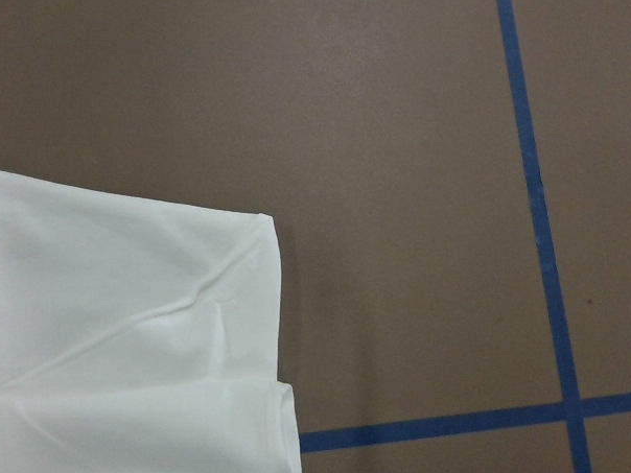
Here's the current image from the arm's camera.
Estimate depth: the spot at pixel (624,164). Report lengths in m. That's 0.29 m.
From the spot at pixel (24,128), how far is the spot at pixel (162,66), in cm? Just about 8 cm.
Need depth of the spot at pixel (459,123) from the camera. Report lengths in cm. That's 29 cm.
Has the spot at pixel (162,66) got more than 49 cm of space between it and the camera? No
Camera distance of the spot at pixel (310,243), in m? Around 0.27 m.
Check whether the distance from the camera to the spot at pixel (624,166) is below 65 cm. Yes
